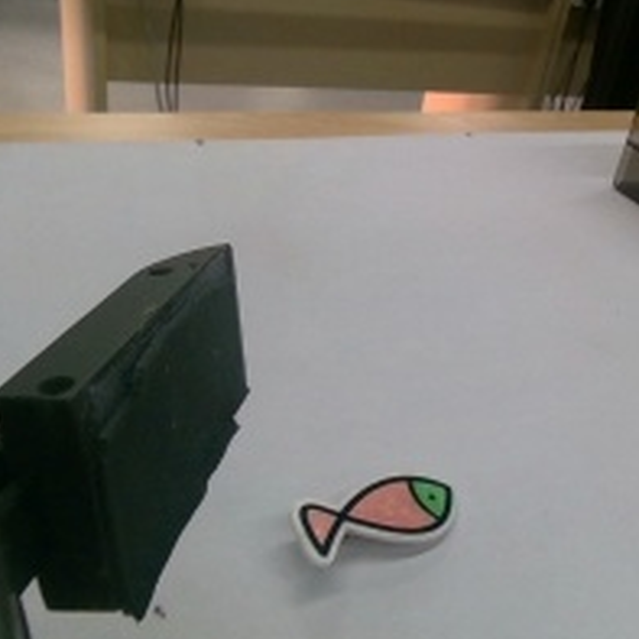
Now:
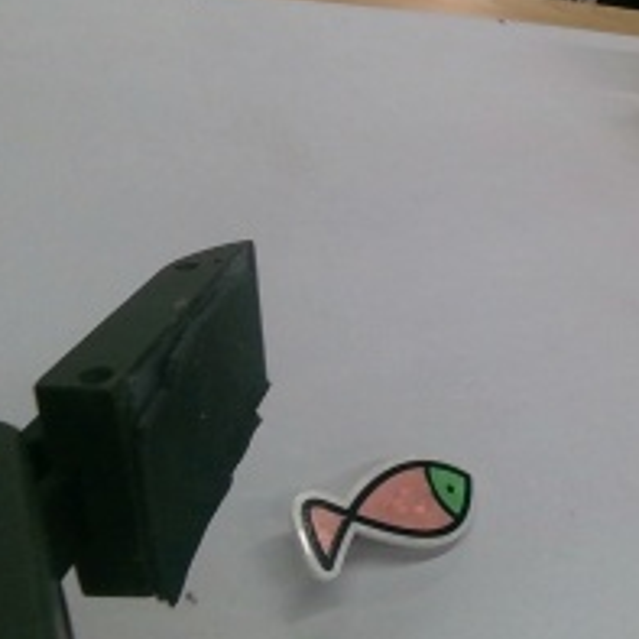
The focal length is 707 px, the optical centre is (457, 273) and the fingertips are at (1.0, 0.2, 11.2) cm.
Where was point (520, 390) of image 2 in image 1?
[495, 419]
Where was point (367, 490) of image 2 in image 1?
[356, 498]
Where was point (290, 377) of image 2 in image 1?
[290, 426]
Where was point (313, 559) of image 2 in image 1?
[310, 549]
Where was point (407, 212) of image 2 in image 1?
[389, 292]
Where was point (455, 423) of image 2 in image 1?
[436, 446]
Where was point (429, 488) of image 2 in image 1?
[413, 497]
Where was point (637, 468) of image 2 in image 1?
[608, 475]
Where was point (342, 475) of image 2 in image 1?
[336, 492]
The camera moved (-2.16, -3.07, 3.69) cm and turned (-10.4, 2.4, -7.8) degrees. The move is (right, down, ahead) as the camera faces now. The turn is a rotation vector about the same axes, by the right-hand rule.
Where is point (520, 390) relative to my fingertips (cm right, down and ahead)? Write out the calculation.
In image 1: (495, 419)
Lens distortion: small
Without the rotation = (495, 419) rotated by (10.4, -2.4, 7.8) degrees = (454, 291)
Parallax in y = 291 - 390 = -99 px
Pixels from centre = 291 - 273 = 18 px
Depth = (focal length * move down - pixels from centre * move ahead) / parallax = (707 * (-3.07) - 18 * 3.69) / (-99) = (-2170.49 - 66.42) / (-99) = -2236.91 / (-99) = 22.6 cm
Right of the camera = (x - centre x) * depth / focal length = (520 - 457) * 22.6 / 707 = 2.0 cm
Down from the camera = (y - centre y) * depth / focal length = (390 - 273) * 22.6 / 707 = 3.7 cm
Offset = (right, down, depth) - fingertips = (2.0, 3.7, 22.6) - (1.0, 0.2, 11.2) = (1.0, 3.5, 11.4) cm
Would closing now pinch that exact spot? no
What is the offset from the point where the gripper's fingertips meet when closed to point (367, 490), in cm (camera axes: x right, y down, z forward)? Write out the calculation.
In image 1: (356, 498)
Lens distortion: small
Without the rotation = (356, 498) rotated by (10.4, -2.4, 7.8) degrees = (310, 347)
Parallax in y = 347 - 490 = -143 px
Pixels from centre = 347 - 273 = 74 px
Depth = (focal length * move down - pixels from centre * move ahead) / parallax = (707 * (-3.07) - 74 * 3.69) / (-143) = (-2170.49 - 273.06) / (-143) = -2443.55 / (-143) = 17.1 cm
Right of the camera = (x - centre x) * depth / focal length = (367 - 457) * 17.1 / 707 = -2.2 cm
Down from the camera = (y - centre y) * depth / focal length = (490 - 273) * 17.1 / 707 = 5.2 cm
Offset = (right, down, depth) - fingertips = (-2.2, 5.2, 17.1) - (1.0, 0.2, 11.2) = (-3.2, 5.0, 5.9) cm
Would closing now pinch that exact spot? no
